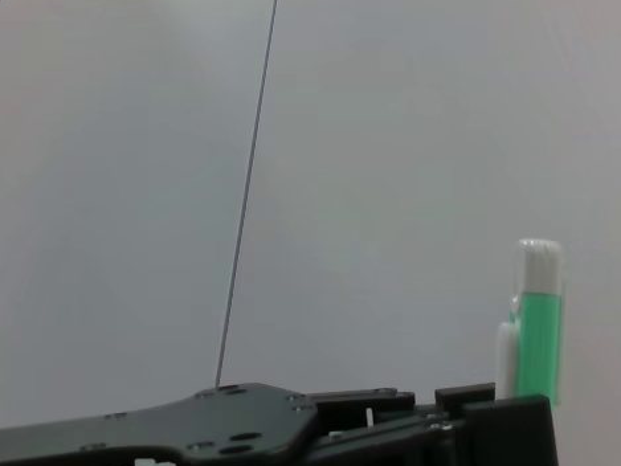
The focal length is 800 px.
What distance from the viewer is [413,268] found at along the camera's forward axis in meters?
0.596

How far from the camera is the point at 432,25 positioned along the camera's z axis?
26.62 inches

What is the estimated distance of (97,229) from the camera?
2.519ft

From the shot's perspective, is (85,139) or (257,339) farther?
(85,139)

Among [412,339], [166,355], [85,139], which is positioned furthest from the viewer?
[85,139]

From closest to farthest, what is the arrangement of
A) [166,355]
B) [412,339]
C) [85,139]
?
[412,339], [166,355], [85,139]

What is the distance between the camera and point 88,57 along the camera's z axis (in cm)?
87.5

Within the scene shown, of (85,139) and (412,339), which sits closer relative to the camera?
(412,339)

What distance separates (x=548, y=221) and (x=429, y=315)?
0.107 metres

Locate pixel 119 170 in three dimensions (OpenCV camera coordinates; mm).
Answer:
(-185, -61, 785)

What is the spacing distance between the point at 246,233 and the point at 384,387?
0.616 ft

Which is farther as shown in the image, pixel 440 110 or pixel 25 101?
pixel 25 101

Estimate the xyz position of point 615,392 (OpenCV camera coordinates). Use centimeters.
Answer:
(19.1, 10.0, 50.3)

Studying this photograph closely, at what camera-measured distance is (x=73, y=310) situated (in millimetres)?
742

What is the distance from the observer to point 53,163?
83.3 centimetres

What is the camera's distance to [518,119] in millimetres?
605

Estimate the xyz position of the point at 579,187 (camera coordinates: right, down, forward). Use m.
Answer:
(0.190, -0.032, 0.564)

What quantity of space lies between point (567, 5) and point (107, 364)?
0.480 m

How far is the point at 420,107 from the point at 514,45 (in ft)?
0.287

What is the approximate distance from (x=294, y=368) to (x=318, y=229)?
11.4 cm

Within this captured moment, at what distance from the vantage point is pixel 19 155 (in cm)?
86.3

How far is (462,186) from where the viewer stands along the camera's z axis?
1.984 feet

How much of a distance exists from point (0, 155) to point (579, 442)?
0.661m
